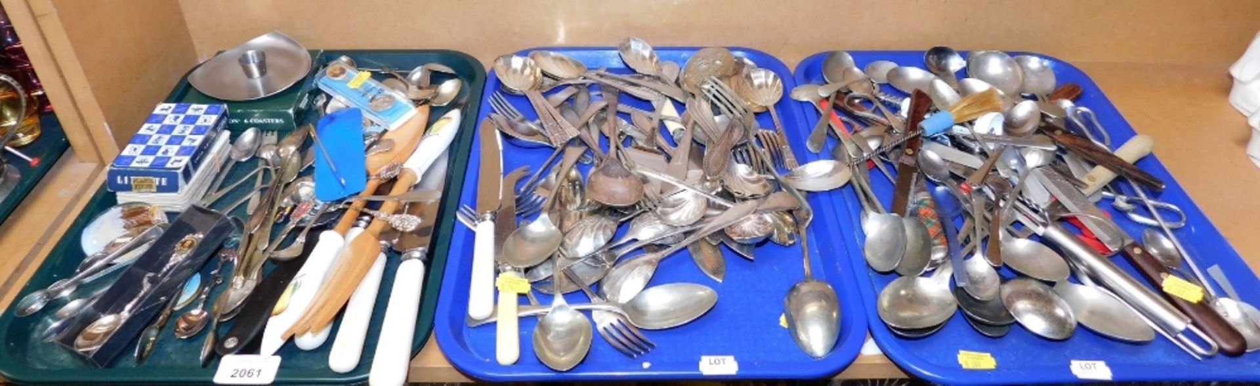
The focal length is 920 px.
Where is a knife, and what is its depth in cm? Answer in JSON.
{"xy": [371, 280], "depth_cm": 75.3}
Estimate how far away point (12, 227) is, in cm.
82.7
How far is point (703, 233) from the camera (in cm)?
81.8
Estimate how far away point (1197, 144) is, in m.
1.00
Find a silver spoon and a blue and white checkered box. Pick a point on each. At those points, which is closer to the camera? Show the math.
Silver spoon: pixel (644, 305), depth: about 76.7 cm
Blue and white checkered box: pixel (167, 148), depth: about 85.5 cm
Comparison: 76.7 < 85.5
Closer: silver spoon
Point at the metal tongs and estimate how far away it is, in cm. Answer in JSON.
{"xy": [1118, 283], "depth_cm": 77.5}
